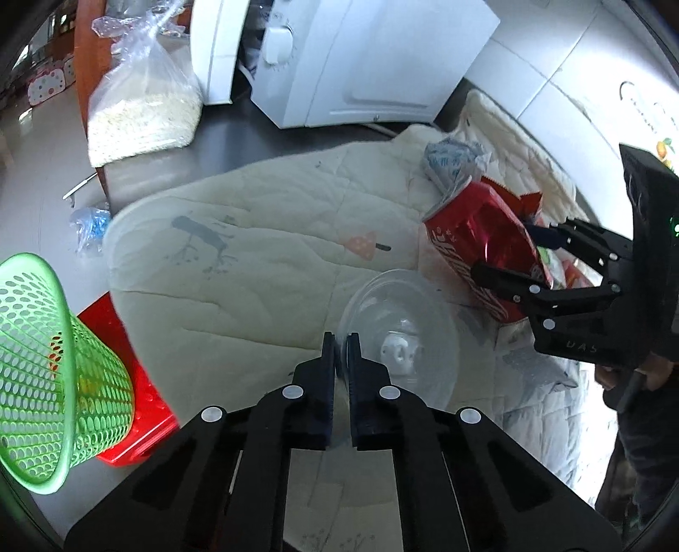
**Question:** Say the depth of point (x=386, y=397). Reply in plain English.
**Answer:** The scene depth at point (x=386, y=397) is 0.076 m.

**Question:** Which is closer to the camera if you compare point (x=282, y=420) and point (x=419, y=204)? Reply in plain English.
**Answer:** Of point (x=282, y=420) and point (x=419, y=204), the camera is closer to point (x=282, y=420).

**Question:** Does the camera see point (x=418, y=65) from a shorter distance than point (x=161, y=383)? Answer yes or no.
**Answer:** no

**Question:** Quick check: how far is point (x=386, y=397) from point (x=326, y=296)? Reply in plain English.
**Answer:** Taking depth into account, point (x=386, y=397) and point (x=326, y=296) are 0.094 m apart.

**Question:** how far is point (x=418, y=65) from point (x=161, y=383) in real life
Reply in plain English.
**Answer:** The vector from point (x=161, y=383) to point (x=418, y=65) has a length of 0.382 m.

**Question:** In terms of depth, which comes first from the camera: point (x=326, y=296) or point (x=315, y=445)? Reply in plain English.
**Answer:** In this photo, of point (x=326, y=296) and point (x=315, y=445), the one closer to the camera is point (x=315, y=445).

